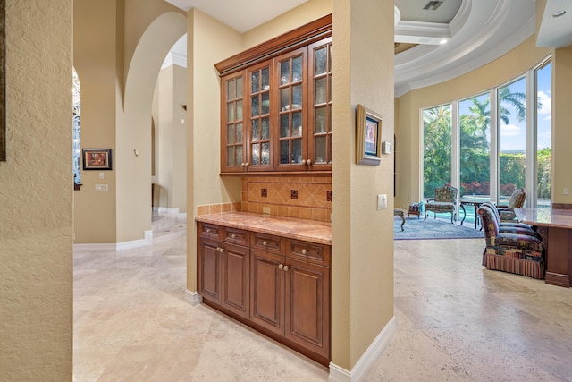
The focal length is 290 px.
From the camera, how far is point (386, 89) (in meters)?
2.23

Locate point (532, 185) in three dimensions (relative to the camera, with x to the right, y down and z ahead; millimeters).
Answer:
(4892, -107, 5672)

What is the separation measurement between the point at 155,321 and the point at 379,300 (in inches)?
77.8

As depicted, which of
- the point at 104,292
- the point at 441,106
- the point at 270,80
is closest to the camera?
the point at 270,80

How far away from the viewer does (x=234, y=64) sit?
2.93 meters

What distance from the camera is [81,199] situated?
4926 millimetres

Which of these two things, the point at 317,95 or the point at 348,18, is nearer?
the point at 348,18

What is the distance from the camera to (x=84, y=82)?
15.8 feet

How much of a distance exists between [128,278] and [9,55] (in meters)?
3.52

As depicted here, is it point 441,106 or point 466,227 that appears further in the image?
point 441,106

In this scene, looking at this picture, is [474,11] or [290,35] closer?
[290,35]

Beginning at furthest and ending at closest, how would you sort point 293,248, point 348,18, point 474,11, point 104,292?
1. point 474,11
2. point 104,292
3. point 293,248
4. point 348,18

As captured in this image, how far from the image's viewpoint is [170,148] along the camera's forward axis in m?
8.76

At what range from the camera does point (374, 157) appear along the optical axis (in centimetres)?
194

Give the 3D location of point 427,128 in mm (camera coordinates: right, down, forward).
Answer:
(4392, -1940, 8852)

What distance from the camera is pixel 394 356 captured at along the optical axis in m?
2.12

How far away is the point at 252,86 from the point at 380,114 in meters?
1.34

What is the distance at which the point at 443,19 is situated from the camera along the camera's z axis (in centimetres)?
591

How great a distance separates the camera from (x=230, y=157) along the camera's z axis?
3.09 meters

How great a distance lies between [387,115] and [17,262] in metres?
2.27

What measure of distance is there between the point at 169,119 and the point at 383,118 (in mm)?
7997

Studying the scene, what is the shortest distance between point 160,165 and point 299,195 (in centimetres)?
748

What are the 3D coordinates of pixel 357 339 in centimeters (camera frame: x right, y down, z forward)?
(46, 96, 184)
